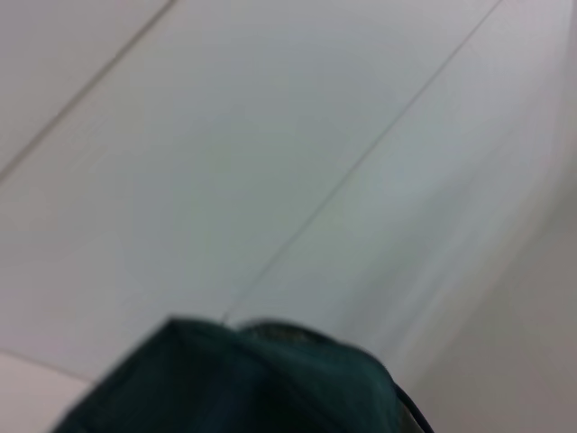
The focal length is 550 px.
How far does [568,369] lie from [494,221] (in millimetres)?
604

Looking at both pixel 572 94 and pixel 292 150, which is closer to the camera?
pixel 292 150

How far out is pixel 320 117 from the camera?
0.639m

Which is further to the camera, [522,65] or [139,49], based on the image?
[522,65]

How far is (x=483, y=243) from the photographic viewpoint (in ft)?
4.395

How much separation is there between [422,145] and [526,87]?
11.95 inches

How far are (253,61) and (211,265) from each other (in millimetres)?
244

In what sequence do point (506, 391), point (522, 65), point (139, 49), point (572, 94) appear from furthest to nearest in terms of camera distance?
1. point (506, 391)
2. point (572, 94)
3. point (522, 65)
4. point (139, 49)

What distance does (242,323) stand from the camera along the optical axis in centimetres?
75.9

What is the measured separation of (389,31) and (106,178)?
0.369 metres

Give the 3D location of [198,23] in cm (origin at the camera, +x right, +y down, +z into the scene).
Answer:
(-7.0, -16.3, 46.0)

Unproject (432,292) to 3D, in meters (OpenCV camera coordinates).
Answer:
(0.345, 0.169, 1.270)

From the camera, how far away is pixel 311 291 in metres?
0.851

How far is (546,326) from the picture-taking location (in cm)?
165.0

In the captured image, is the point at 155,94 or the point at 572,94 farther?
the point at 572,94

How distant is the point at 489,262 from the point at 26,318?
124.8 cm

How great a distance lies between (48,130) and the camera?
0.419 m

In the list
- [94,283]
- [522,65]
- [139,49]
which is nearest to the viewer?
[139,49]

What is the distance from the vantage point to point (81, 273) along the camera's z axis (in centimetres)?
51.7

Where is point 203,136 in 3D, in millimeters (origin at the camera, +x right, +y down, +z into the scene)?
(-76, -80, 528)

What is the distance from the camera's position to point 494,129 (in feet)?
3.335

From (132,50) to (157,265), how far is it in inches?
9.22

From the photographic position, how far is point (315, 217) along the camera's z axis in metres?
0.746
